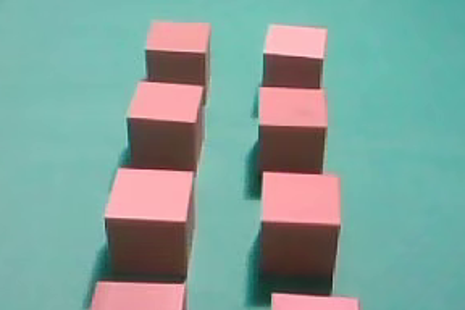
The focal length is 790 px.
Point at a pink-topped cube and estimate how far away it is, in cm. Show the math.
Position in the image: (167, 110)
Endpoints: (127, 123), (201, 127)
Apparent span = √((201 − 127)² + (127 − 123)²) = 74 px
True span ≈ 3.2 cm
Distance from the camera = focal length × true span / apparent span = 790 × 3.2 / 74 = 34.2 cm
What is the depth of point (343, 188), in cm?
34.4
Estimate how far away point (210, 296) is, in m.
0.29
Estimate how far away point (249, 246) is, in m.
0.31
